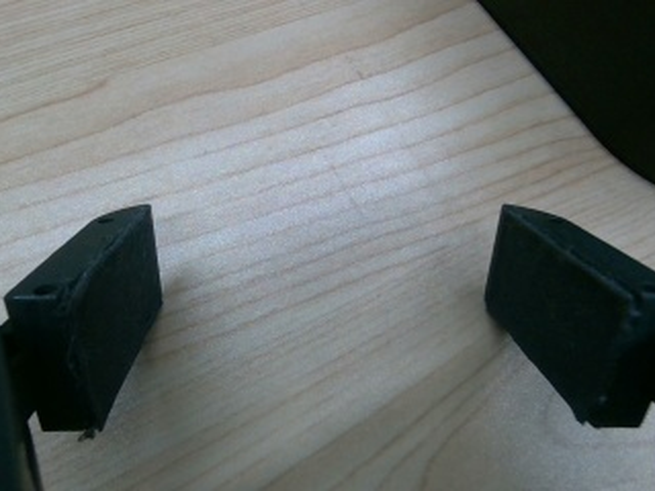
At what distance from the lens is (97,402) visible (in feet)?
0.214

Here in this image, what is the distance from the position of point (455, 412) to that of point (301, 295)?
40 millimetres

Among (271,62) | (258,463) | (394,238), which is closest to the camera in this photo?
(258,463)

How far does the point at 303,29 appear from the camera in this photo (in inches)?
5.39

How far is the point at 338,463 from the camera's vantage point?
0.287 feet

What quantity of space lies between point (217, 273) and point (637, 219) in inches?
4.13

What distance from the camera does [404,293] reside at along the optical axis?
103 mm

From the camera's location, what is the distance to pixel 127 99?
0.395 ft

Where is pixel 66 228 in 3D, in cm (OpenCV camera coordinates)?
(-6.3, -0.4, 10.3)

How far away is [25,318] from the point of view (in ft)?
0.190

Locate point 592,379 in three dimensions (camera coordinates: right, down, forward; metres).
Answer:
(0.041, 0.021, 0.072)

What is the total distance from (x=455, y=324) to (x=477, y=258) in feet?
0.058

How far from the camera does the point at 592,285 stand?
0.232ft

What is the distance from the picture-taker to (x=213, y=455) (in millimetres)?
86

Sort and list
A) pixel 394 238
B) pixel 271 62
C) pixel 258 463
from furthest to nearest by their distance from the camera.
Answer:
pixel 271 62, pixel 394 238, pixel 258 463

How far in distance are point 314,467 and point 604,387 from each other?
52mm

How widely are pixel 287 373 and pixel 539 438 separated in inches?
2.07

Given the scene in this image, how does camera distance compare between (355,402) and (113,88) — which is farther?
(113,88)

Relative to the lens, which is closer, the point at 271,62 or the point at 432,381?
the point at 432,381

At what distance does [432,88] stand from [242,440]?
0.106 meters

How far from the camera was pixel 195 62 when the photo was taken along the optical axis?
0.420 ft

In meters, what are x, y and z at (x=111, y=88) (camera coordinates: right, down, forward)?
(-0.062, -0.045, 0.122)
